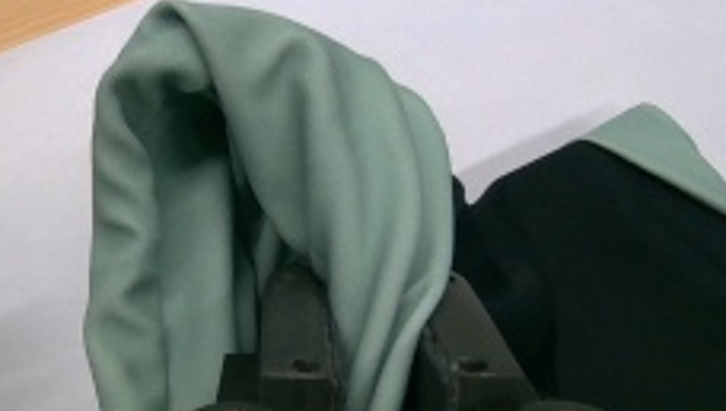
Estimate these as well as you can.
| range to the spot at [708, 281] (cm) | 23 |
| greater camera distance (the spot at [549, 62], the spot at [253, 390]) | spot at [549, 62] |
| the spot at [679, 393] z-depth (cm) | 22 |
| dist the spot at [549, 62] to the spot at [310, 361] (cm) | 29 |
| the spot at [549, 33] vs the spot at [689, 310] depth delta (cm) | 13 |
